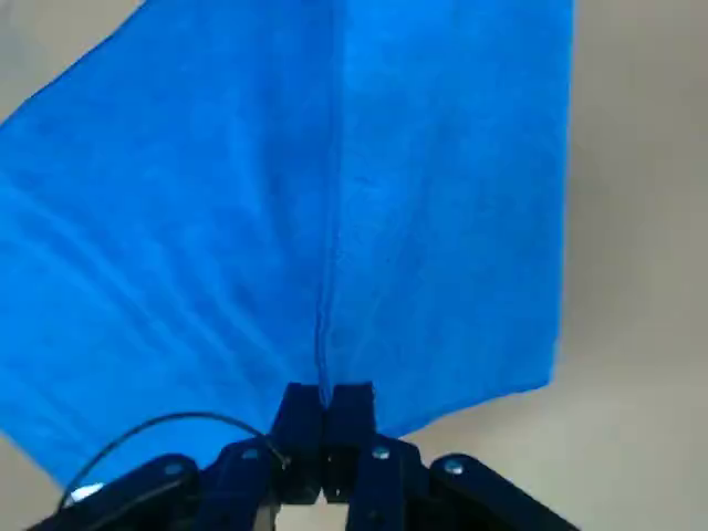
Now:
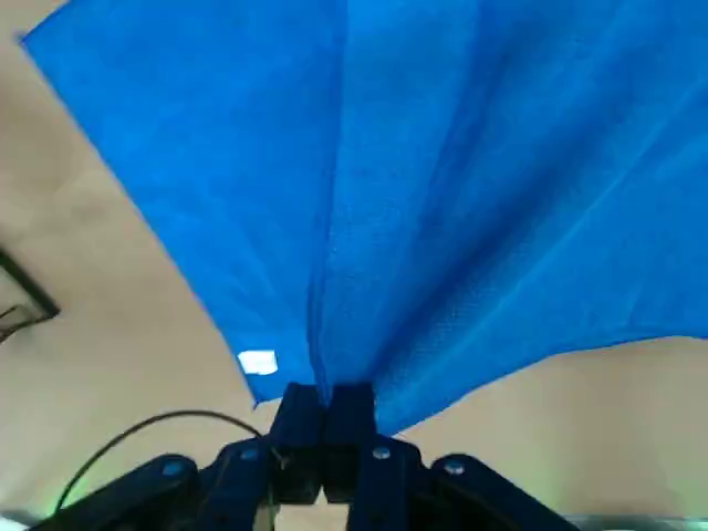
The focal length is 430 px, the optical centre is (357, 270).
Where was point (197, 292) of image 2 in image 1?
[22, 444]
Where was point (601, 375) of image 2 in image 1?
hidden
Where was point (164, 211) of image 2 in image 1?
out of view
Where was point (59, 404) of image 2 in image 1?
out of view
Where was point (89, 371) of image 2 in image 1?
out of view
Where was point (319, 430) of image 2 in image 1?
on the gripper
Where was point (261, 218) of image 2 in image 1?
[48, 379]
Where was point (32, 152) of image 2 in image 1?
out of view
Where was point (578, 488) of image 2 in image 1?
out of view
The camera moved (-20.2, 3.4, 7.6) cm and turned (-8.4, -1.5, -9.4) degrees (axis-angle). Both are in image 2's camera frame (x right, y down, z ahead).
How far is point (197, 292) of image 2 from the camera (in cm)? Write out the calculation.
Match in image 1: (22, 444)
Lens distortion: small
With the camera's turn undone = (22, 444) rotated by (8.4, 1.5, 9.4) degrees = (34, 320)
Shift in x = 34 - 197 = -163 px
Pixels from centre = 34 - 357 = -323 px
Depth = (focal length × move right - pixels from centre × move ahead) / shift = (430 × (-20.2) - (-323) × 7.6) / (-163) = (-8686 - (-2454.8)) / (-163) = -6231.2 / (-163) = 38.2 cm
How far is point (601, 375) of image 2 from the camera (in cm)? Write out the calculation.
Match in image 1: hidden, so can't triangulate
Depth ≈ 34.2 cm
